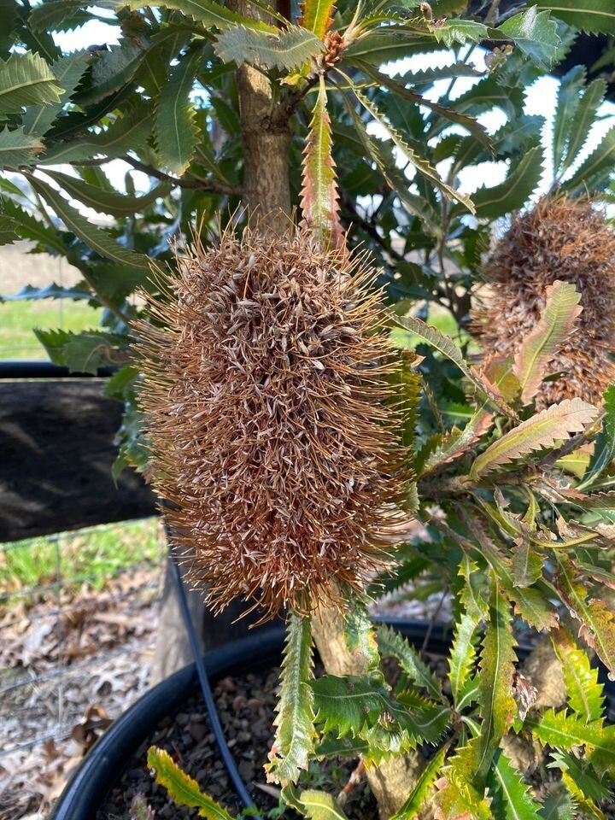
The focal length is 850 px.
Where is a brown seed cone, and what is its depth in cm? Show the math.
Location: (272, 418)
Edges: (255, 234), (293, 606)
Span in pixels = sqrt((293 - 255)^2 + (606 - 234)^2) = 374 px
Actual span ≈ 14.0 cm
Distance from the camera = focal length * actual span / span in pixels = 850 * 14.0 / 374 = 31.8 cm
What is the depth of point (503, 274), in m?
0.412
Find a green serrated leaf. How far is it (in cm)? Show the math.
Location: (321, 176)
Edges: (321, 77), (325, 243)
Span in pixels = sqrt((325 - 321)^2 + (243 - 77)^2) = 166 px
Actual span ≈ 6.2 cm
Distance from the camera = focal length * actual span / span in pixels = 850 * 6.2 / 166 = 31.7 cm
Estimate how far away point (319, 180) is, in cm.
31.6
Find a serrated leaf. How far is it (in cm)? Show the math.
Location: (294, 705)
Edges: (285, 784), (301, 618)
Span in pixels = sqrt((301 - 285)^2 + (784 - 618)^2) = 167 px
Actual span ≈ 6.7 cm
Distance from the camera = focal length * actual span / span in pixels = 850 * 6.7 / 167 = 34.1 cm
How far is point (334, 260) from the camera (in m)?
0.319
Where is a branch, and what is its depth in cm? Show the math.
Location: (183, 182)
Edges: (122, 158), (240, 194)
Span in pixels = sqrt((240 - 122)^2 + (194 - 158)^2) = 123 px
Actual span ≈ 5.6 cm
Distance from the camera = focal length * actual span / span in pixels = 850 * 5.6 / 123 = 38.7 cm
